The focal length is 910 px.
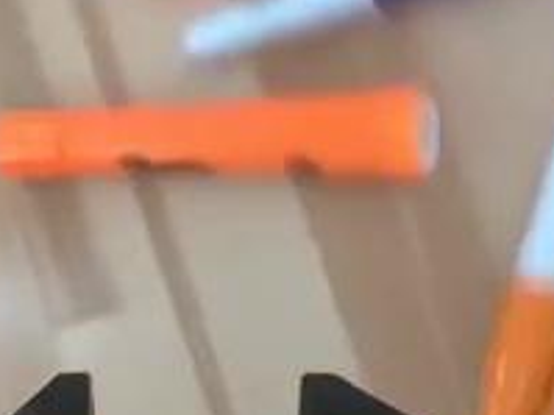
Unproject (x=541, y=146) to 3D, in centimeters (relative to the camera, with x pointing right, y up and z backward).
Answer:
(5.1, 1.2, -19.2)

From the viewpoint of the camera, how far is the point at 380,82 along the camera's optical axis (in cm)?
20.5

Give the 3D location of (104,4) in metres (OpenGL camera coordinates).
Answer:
(-0.045, 0.053, -0.234)

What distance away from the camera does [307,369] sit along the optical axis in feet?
0.712

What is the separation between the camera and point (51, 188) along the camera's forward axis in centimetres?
24.7

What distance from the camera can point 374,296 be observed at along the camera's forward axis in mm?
209

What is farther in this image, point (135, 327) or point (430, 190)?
point (135, 327)

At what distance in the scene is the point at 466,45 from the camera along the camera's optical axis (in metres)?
0.197

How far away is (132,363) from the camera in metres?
0.239

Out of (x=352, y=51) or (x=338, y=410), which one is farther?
(x=352, y=51)

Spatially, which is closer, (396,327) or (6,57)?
(396,327)

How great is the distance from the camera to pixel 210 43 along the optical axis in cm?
21.0

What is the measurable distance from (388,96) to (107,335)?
0.328 feet

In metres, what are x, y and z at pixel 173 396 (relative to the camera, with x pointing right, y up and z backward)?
(-0.027, -0.049, -0.234)

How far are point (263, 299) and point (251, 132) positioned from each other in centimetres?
4.2

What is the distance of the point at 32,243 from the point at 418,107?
0.384 ft

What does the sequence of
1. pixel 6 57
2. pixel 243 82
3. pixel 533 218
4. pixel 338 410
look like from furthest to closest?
pixel 6 57
pixel 243 82
pixel 533 218
pixel 338 410

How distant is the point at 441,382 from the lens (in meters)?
0.204

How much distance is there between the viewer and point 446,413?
204 mm

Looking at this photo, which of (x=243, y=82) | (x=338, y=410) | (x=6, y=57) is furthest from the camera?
(x=6, y=57)

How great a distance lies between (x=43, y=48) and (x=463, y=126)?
11.5 centimetres

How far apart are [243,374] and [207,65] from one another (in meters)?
0.076

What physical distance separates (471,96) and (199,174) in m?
0.067
